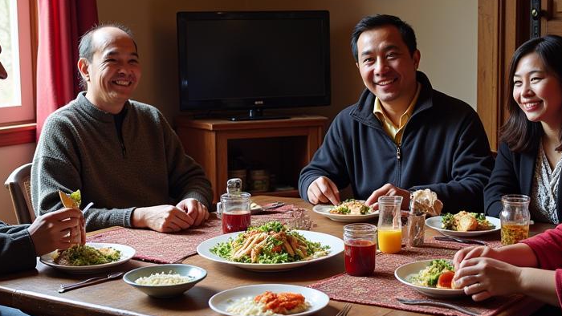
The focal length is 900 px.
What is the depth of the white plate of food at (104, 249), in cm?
206.6
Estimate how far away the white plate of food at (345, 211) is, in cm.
250.4
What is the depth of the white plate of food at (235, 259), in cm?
207.0
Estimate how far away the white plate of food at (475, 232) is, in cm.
234.4
